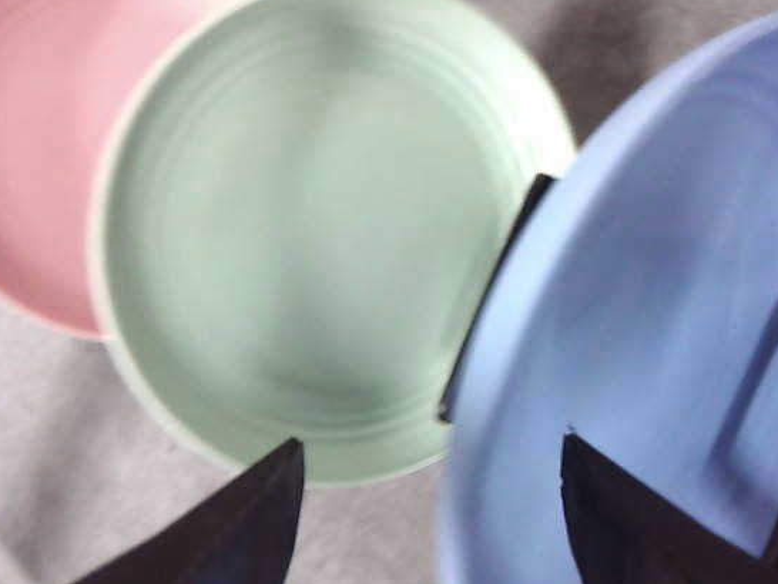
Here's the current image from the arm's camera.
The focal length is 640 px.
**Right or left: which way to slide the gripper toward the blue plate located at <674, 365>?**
right

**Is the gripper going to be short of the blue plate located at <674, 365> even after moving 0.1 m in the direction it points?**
no

